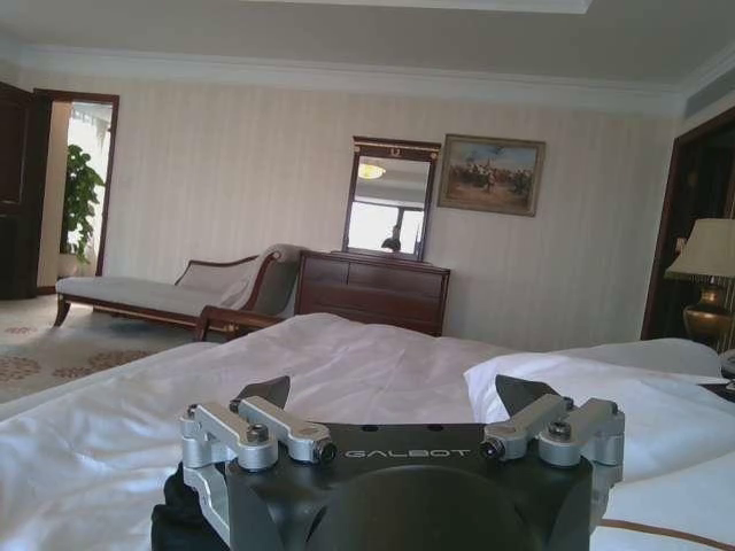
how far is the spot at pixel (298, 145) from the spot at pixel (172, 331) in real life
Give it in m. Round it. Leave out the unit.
1.85
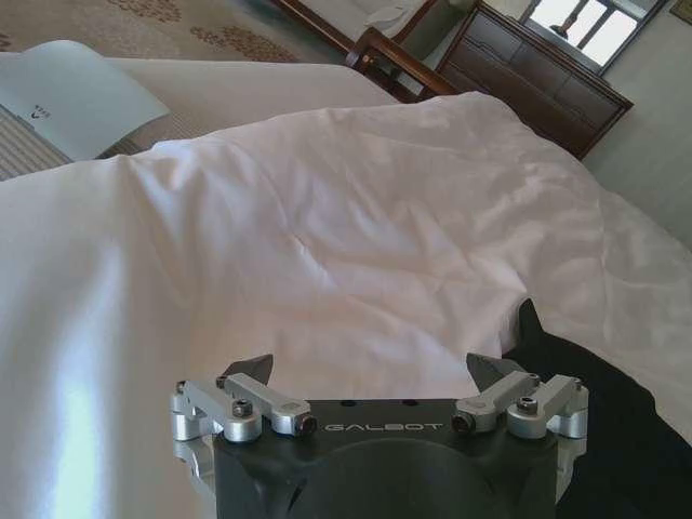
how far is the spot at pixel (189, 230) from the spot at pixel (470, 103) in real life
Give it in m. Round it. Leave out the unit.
1.08
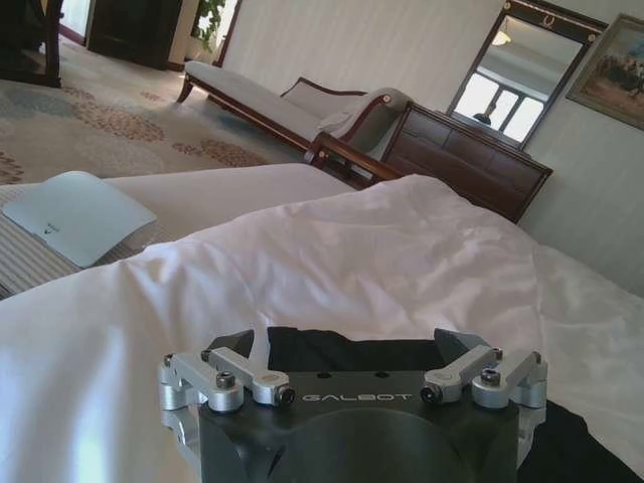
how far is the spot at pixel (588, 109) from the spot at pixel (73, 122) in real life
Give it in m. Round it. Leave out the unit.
3.36
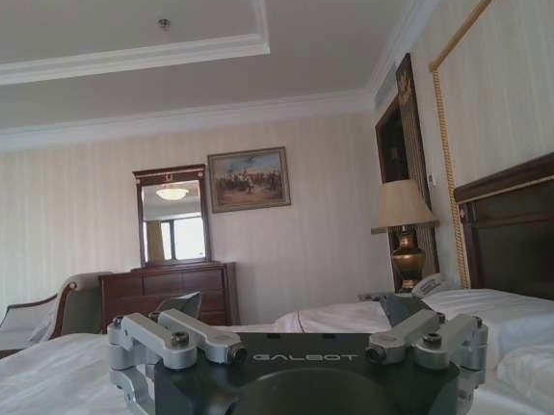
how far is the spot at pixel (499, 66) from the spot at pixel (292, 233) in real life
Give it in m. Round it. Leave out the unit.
2.36
